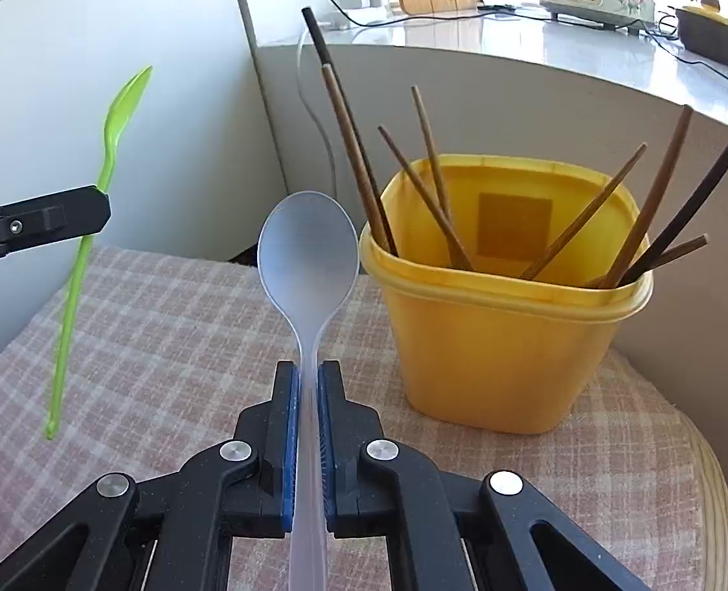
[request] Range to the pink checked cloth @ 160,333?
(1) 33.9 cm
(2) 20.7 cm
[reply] 1
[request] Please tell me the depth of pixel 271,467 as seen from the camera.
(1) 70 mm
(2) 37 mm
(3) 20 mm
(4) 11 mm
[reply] 1
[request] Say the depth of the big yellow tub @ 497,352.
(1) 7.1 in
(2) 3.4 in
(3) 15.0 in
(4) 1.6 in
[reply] 1
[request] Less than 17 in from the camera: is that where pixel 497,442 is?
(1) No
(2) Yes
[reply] 2
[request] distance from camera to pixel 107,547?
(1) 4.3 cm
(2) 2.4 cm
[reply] 1
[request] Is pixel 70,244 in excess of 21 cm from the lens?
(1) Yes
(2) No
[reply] 1
